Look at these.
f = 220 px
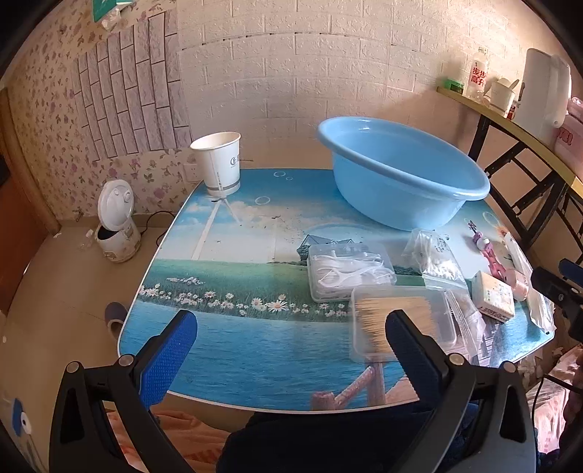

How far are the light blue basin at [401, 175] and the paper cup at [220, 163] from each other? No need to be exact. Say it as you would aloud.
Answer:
twenty-three centimetres
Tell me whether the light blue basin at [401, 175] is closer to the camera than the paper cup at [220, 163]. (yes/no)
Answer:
yes
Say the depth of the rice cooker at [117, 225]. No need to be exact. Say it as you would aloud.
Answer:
seventy-five centimetres
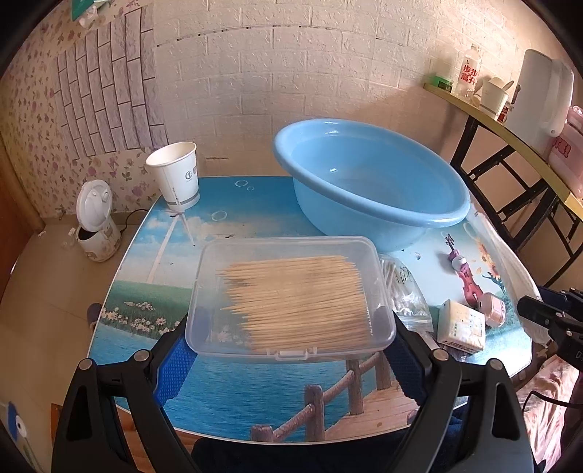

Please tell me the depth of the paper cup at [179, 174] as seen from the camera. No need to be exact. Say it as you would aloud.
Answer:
twenty-five centimetres
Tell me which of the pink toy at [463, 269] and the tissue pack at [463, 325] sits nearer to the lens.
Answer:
the tissue pack
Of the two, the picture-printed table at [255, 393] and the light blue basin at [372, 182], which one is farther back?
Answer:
the light blue basin
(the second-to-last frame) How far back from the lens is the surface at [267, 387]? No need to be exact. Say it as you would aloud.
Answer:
fifteen centimetres
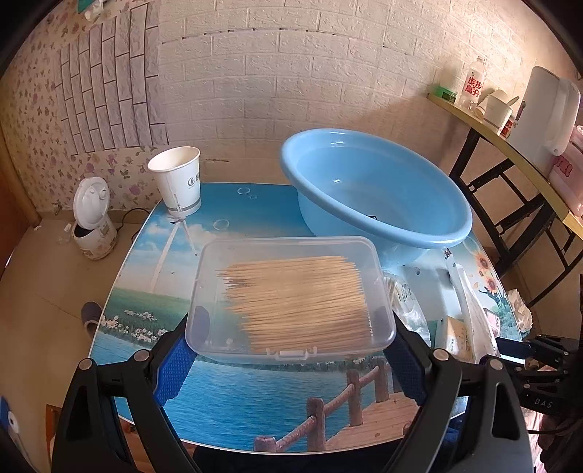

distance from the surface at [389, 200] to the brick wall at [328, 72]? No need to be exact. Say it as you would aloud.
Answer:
forty-seven centimetres
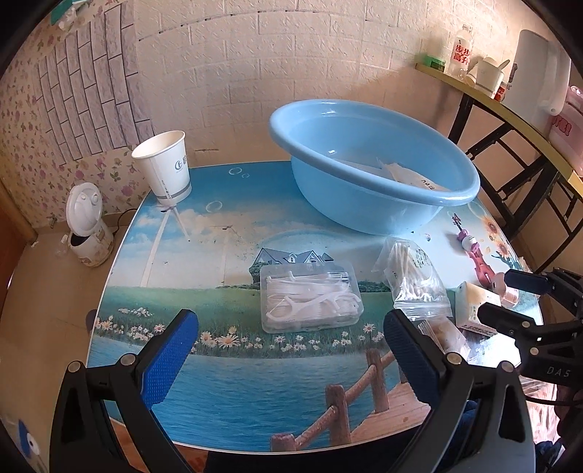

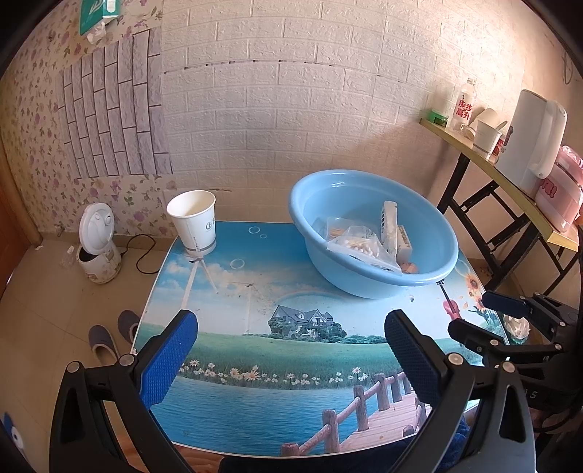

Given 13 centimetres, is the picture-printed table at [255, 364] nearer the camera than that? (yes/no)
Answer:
no
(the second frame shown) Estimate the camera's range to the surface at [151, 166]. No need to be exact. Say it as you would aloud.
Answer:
twenty-three centimetres
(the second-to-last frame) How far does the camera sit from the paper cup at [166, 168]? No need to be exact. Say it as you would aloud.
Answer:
twenty-three centimetres
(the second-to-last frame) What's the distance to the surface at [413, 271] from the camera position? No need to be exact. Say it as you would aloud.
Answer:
seventeen centimetres
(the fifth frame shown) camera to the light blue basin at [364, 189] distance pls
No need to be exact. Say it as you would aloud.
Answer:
thirty-nine centimetres
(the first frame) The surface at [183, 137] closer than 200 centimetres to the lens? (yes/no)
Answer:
yes
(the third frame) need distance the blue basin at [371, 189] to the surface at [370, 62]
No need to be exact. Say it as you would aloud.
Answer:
forty-seven centimetres
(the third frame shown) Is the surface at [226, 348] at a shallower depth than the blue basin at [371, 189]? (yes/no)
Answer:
yes
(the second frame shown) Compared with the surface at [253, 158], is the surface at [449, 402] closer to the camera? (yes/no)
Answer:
yes
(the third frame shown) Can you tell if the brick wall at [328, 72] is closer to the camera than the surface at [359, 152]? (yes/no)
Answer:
no
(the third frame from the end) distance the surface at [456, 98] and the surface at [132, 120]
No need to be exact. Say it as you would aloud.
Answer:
one hundred fourteen centimetres
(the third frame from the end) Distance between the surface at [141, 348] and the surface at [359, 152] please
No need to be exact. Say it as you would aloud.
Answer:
forty-one centimetres
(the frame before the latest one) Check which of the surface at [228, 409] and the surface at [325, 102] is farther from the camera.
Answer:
the surface at [325, 102]
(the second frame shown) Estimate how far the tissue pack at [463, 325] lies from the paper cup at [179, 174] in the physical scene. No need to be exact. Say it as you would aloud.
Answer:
thirty-eight centimetres
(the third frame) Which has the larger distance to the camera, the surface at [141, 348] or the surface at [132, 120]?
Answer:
the surface at [132, 120]
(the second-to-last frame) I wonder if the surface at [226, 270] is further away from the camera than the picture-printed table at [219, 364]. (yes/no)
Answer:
yes
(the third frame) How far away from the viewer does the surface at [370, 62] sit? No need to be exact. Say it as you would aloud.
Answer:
forty-six centimetres
